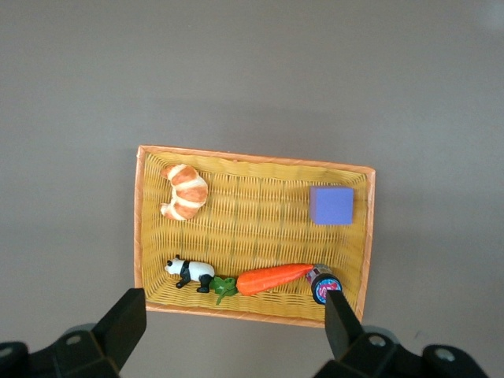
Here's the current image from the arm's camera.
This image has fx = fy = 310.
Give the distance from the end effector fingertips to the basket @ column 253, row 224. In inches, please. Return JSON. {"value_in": 16.0}
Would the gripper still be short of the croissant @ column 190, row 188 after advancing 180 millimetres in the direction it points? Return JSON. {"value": true}
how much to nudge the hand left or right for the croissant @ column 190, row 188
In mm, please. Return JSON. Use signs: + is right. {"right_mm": -99}
